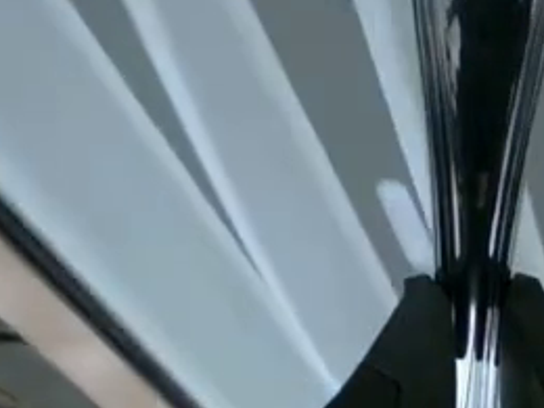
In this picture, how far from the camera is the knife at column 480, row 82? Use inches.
approx. 3.8in
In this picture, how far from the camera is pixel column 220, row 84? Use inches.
approx. 7.3in
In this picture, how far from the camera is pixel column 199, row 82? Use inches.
approx. 7.3in
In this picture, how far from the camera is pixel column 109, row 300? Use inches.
approx. 9.5in
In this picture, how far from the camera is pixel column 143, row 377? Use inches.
approx. 15.5in
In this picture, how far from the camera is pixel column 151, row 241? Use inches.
approx. 9.2in
